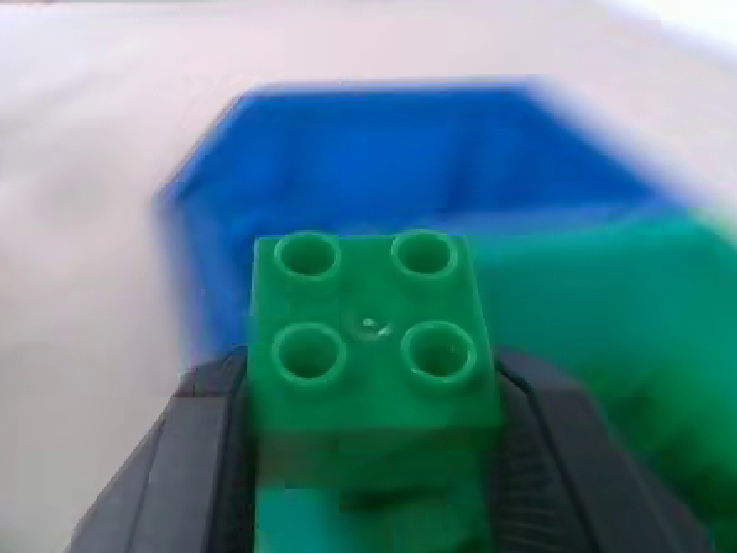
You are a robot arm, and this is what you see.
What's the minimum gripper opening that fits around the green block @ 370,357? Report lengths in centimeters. I'd say 3.1 cm.
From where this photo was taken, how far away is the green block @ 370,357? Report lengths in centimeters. 8.5 cm.
